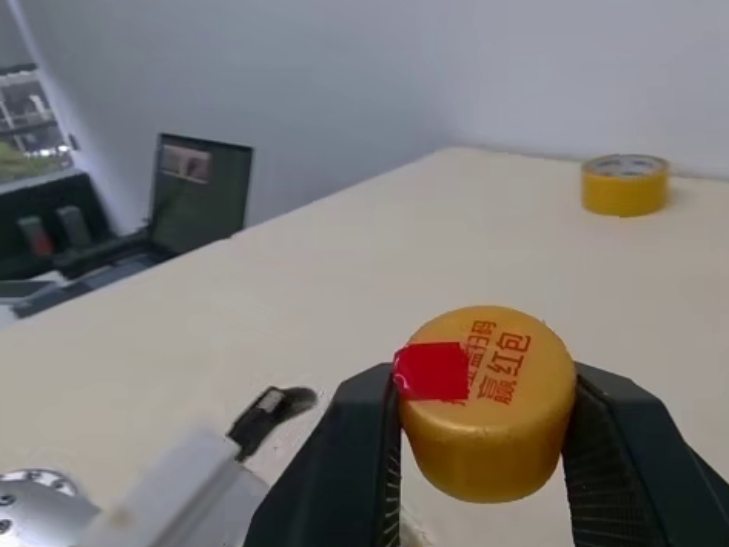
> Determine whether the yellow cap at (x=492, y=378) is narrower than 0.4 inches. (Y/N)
N
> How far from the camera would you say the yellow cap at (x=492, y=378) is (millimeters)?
91 millimeters
